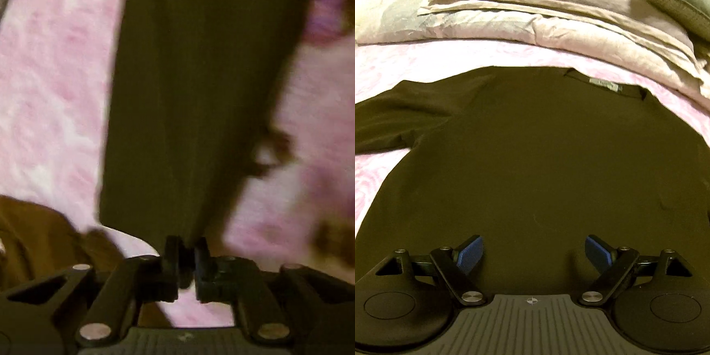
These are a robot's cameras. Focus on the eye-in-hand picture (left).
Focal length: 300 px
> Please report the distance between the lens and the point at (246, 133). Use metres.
The point at (246, 133) has a depth from the camera of 0.139 m.
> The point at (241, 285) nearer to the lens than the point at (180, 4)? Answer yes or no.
Yes.
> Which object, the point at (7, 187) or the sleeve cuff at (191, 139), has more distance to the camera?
Between the point at (7, 187) and the sleeve cuff at (191, 139), the one lying at greater depth is the point at (7, 187).
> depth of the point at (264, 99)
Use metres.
From the viewpoint of this photo, the point at (264, 99) is 0.130 m away.
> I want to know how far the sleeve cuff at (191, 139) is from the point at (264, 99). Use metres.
The distance from the sleeve cuff at (191, 139) to the point at (264, 99) is 0.047 m.
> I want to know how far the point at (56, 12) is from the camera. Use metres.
The camera's distance to the point at (56, 12) comes out to 0.251 m.
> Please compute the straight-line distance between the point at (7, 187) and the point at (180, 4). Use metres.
The 3D distance between the point at (7, 187) and the point at (180, 4) comes to 0.339 m.
